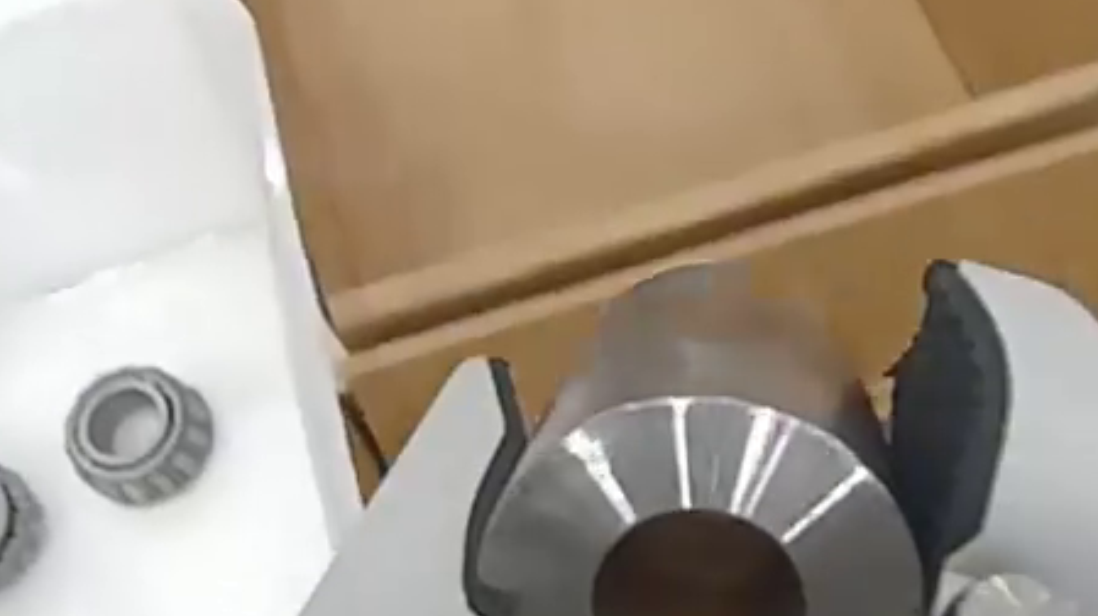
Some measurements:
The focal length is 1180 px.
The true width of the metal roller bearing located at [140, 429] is 39 mm.
